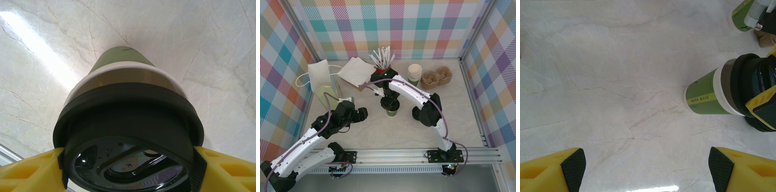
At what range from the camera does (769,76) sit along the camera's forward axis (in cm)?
21.0

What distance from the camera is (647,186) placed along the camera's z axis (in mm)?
260

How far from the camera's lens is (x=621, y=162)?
25.2cm

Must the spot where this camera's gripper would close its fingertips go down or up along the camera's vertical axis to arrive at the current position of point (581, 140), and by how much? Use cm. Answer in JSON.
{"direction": "down", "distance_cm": 3.1}

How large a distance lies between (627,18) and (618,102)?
0.167 metres

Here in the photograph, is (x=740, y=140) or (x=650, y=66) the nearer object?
(x=650, y=66)

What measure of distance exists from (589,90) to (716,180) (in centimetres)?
22.2

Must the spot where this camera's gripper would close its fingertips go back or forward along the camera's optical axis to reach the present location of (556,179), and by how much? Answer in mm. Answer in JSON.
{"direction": "back", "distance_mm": 28}

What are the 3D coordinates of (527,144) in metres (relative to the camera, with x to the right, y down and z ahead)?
(-0.161, 0.065, 0.213)

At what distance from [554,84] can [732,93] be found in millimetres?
255

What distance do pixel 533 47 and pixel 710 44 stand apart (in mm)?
359

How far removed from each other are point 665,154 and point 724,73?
16.9cm

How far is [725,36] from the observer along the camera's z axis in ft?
1.325

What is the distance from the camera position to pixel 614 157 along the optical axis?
0.821 feet

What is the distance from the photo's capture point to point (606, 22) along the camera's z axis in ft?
0.950

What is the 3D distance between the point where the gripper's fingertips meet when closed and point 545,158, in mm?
52

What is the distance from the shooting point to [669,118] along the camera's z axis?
0.982 feet

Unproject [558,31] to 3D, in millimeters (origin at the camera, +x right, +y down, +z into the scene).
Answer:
(-143, -106, 255)

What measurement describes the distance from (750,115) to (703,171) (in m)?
0.159

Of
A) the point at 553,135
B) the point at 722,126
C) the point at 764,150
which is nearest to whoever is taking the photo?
the point at 553,135

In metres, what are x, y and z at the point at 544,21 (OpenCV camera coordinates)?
(-0.163, -0.120, 0.250)

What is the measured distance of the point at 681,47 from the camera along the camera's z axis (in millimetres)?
343

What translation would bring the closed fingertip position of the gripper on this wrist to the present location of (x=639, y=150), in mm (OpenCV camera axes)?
(-12, 57, 173)

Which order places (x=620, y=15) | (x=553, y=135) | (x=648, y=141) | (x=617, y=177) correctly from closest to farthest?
1. (x=553, y=135)
2. (x=617, y=177)
3. (x=648, y=141)
4. (x=620, y=15)

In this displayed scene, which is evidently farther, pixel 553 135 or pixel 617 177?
pixel 617 177

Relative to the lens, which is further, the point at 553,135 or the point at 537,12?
the point at 537,12

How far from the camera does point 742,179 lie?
2.47 inches
